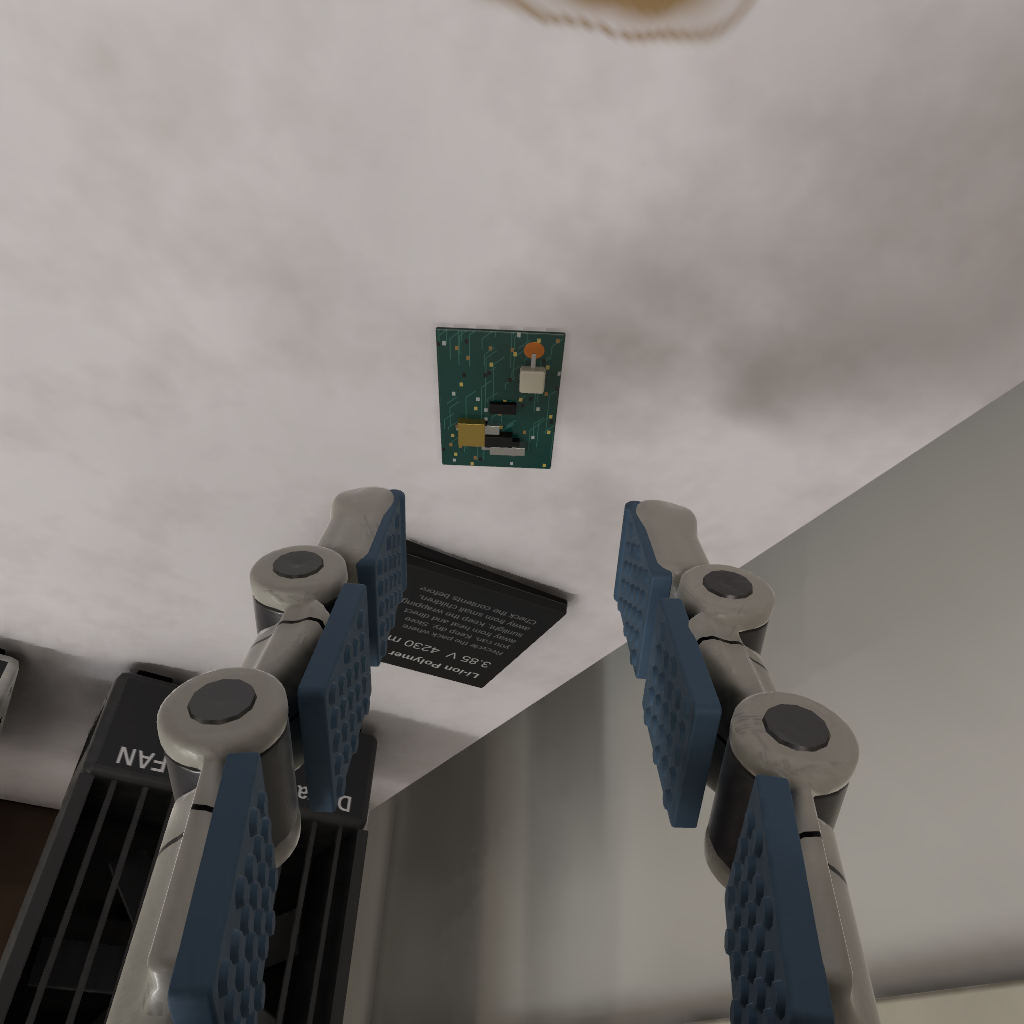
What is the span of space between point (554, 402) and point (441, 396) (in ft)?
0.09

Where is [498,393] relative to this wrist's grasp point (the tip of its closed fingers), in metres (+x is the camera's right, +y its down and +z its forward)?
(-0.003, -0.044, 0.052)

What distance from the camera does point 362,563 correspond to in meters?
0.13

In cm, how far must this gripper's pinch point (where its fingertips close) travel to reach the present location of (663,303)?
7.7

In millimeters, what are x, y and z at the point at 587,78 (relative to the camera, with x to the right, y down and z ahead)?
(13, -76, 135)

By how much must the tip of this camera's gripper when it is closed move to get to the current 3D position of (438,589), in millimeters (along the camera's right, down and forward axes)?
(-23, 10, 107)

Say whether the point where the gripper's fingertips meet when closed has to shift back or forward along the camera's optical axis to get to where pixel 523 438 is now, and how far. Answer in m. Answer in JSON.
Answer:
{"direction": "forward", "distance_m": 0.064}

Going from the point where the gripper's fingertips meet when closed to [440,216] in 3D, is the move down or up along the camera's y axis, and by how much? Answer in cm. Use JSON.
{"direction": "up", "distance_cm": 7.5}

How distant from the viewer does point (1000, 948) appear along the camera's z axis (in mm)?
210

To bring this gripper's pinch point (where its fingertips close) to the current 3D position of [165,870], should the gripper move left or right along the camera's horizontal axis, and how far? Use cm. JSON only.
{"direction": "left", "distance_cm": 3.6}

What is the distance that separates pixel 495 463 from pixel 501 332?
0.04 metres

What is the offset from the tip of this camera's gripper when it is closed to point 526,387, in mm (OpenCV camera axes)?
(4, -45, 47)

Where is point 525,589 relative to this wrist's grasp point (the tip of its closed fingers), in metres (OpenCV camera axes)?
(0.005, 0.011, 0.116)

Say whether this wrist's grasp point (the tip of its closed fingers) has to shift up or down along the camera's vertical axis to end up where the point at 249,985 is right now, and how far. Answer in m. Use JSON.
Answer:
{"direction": "down", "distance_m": 0.033}

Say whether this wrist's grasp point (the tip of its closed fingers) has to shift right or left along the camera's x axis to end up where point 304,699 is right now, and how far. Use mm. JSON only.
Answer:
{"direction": "left", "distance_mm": 26}

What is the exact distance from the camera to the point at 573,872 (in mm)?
376

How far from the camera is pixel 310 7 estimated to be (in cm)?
12.8

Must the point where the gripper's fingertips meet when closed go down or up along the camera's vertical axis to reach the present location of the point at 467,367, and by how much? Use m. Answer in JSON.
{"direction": "up", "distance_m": 0.049}

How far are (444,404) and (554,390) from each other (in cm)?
2.8

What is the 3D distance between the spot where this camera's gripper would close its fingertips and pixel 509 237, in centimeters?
7.4
